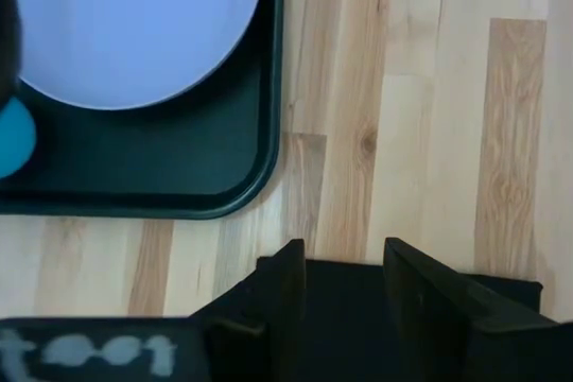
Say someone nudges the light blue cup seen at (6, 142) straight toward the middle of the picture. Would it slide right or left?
right
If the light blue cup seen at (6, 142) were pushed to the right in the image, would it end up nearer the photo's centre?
yes
